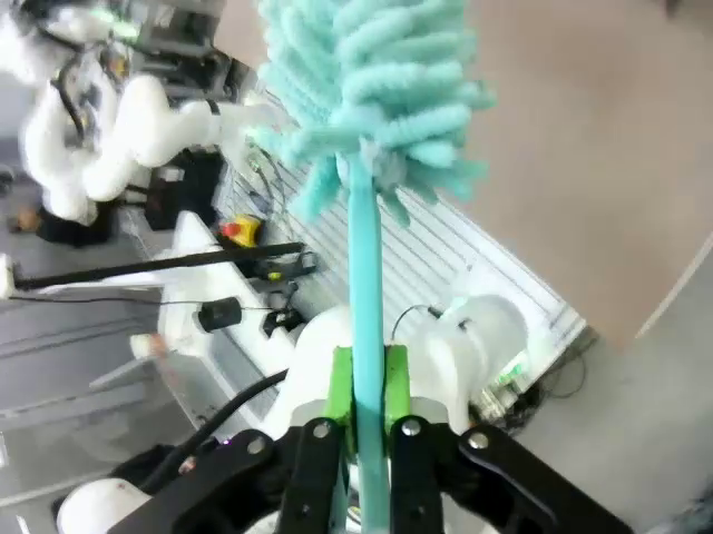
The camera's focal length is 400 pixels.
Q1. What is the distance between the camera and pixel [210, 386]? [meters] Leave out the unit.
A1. 1.120

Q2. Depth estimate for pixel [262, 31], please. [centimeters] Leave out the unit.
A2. 80.7

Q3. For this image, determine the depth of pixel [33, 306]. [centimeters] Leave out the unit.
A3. 265.0

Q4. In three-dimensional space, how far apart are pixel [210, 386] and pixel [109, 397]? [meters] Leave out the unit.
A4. 2.115

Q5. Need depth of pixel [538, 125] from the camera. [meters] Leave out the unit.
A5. 0.473

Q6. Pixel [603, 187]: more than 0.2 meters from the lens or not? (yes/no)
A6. Yes

